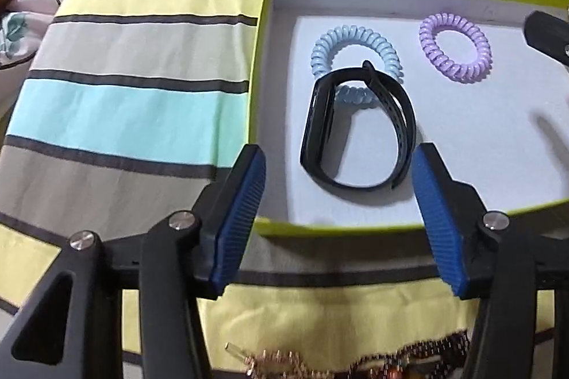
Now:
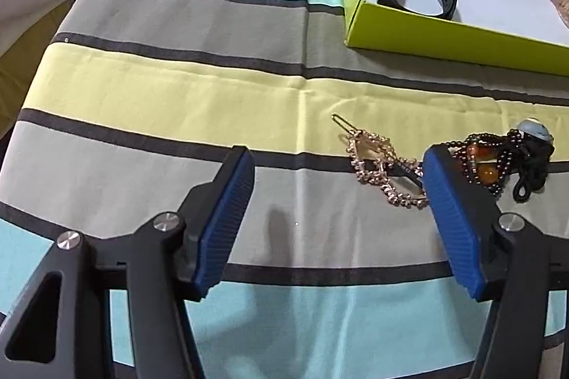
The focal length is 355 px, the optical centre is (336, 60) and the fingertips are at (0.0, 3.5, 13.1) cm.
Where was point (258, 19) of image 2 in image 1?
[157, 200]
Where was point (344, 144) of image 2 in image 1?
[243, 366]
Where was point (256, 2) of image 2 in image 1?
[155, 170]
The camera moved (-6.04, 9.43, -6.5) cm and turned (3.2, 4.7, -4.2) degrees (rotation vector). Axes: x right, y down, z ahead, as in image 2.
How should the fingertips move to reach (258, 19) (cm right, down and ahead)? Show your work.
In image 1: (157, 200)
Lens distortion: too large to triangulate
Depth ≈ 20.3 cm
Right of the camera ≈ -4.6 cm
Down from the camera ≈ -2.4 cm
Offset = (right, down, depth) − fingertips = (-4.6, -2.4, 20.3) − (0.0, 3.5, 13.1) = (-4.6, -5.9, 7.2) cm
Between the fingers? no
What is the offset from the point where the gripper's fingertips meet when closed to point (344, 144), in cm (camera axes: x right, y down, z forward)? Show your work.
In image 1: (243, 366)
Lens distortion: too large to triangulate
Depth ≈ 16.4 cm
Right of the camera = (x − centre x) × depth ÷ focal length = (344 − 336) × 16.4 ÷ 355 = 0.4 cm
Down from the camera = (y − centre y) × depth ÷ focal length = (144 − 60) × 16.4 ÷ 355 = 3.9 cm
Offset = (right, down, depth) − fingertips = (0.4, 3.9, 16.4) − (0.0, 3.5, 13.1) = (0.4, 0.4, 3.3) cm
Between the fingers? no
